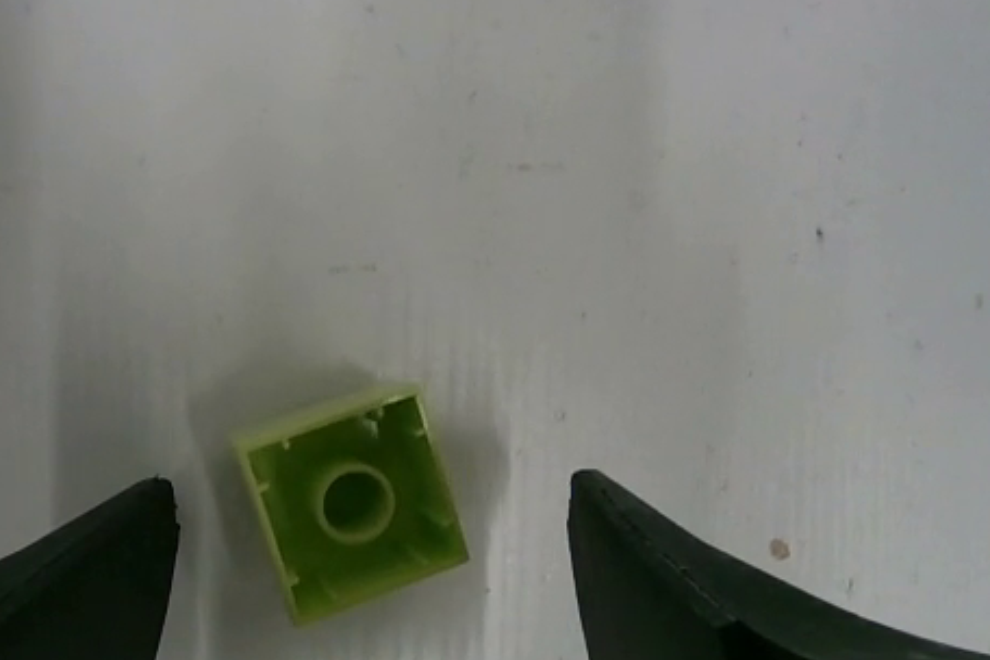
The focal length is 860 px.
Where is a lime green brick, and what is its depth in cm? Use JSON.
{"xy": [346, 476], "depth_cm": 15.0}
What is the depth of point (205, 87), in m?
0.150
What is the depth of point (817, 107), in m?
0.186
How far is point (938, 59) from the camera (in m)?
0.194
